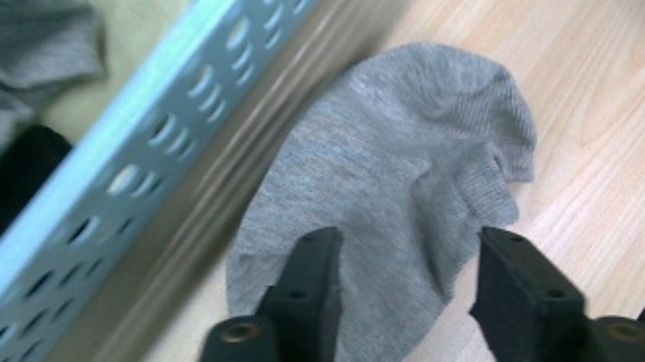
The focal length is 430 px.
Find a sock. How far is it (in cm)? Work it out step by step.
Pixel: (395, 167)
Opposite edges: (290, 132), (463, 264)
Span in the image = sqrt((463 - 290)^2 + (264 - 132)^2) = 218 px
Real span ≈ 6.9 cm
Depth = focal length * real span / span in the image = 430 * 6.9 / 218 = 13.6 cm
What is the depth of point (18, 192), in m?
0.126
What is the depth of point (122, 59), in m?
0.134
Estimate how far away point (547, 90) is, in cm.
18.1
